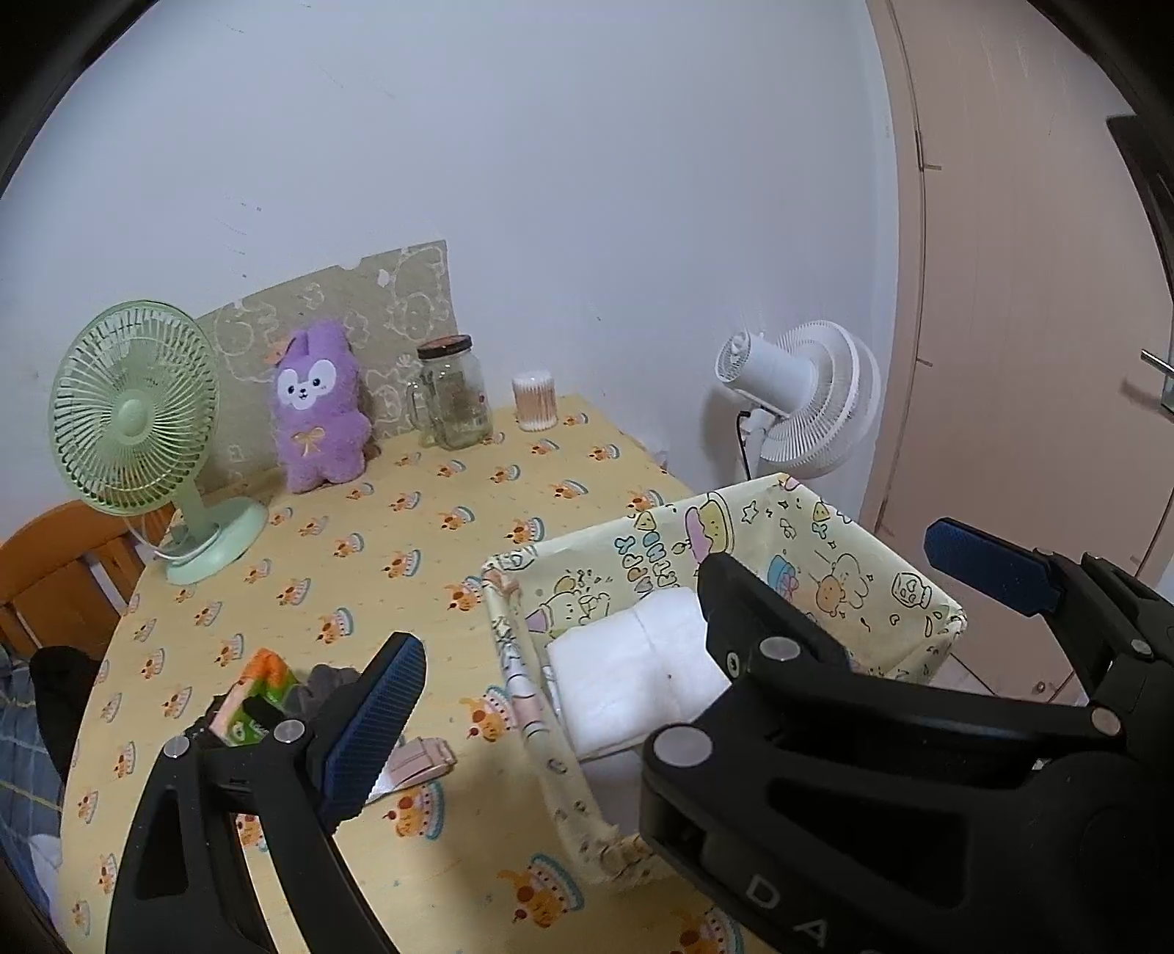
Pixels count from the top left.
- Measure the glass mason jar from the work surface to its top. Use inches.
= 5.2
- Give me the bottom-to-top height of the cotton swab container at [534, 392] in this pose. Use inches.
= 2.8
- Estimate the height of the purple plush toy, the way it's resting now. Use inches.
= 7.3
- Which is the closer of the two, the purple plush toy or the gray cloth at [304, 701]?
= gray cloth
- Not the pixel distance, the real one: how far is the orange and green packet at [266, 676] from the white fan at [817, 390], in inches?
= 31.0
